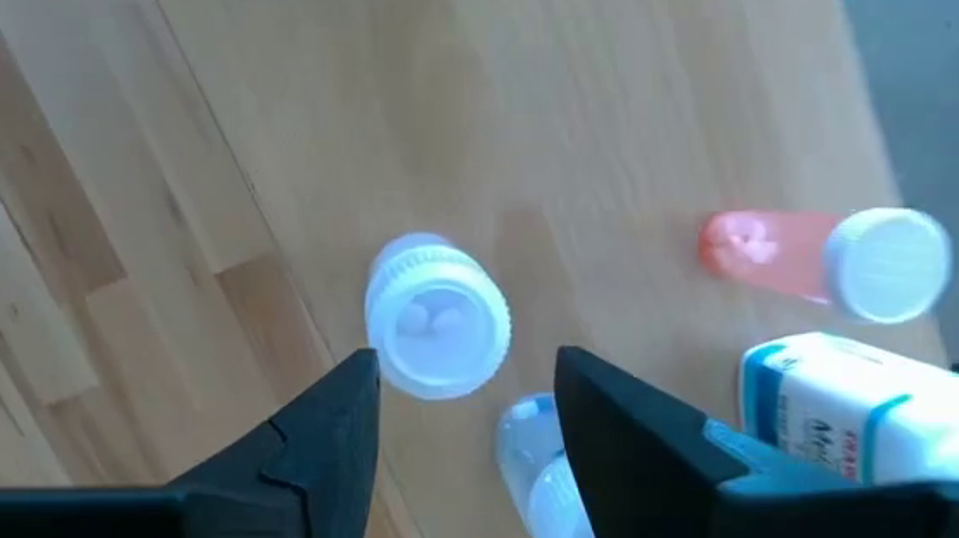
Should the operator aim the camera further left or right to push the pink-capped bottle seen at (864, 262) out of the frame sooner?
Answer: Left.
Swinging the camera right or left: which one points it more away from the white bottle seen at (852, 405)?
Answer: Left.
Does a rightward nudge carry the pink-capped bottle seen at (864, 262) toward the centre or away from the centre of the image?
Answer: Away from the centre.
